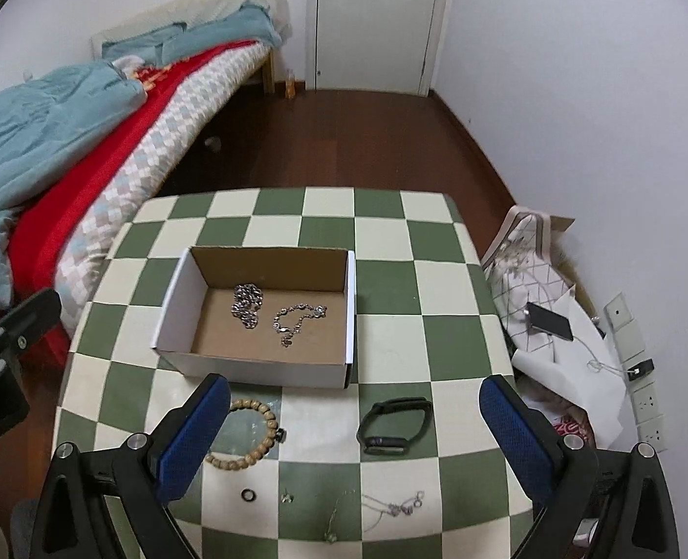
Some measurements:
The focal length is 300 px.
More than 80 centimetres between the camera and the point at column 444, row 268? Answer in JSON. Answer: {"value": false}
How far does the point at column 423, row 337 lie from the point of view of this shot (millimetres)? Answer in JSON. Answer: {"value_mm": 323}
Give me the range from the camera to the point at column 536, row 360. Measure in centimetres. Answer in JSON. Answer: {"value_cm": 54.5}
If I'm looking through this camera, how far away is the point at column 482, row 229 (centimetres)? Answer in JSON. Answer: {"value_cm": 110.6}
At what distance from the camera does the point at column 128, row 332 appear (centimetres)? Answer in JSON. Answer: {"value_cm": 30.6}
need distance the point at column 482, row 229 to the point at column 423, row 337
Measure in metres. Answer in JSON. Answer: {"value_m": 0.948}
